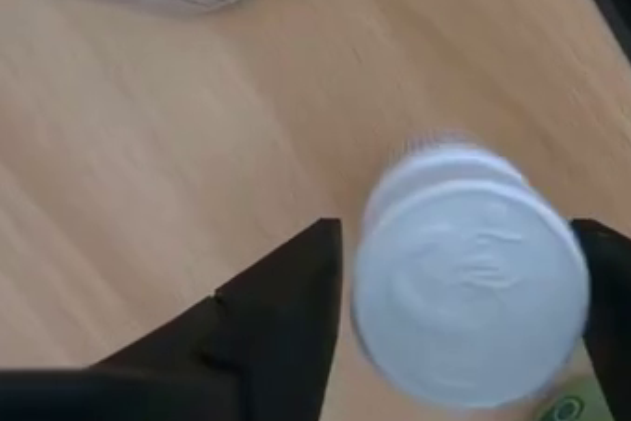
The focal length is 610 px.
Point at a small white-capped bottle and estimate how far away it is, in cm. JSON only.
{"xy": [466, 293], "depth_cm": 8.8}
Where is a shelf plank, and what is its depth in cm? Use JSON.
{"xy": [93, 172], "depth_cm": 15.3}
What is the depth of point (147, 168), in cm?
15.2
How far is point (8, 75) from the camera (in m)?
0.150
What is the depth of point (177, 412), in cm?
4.6
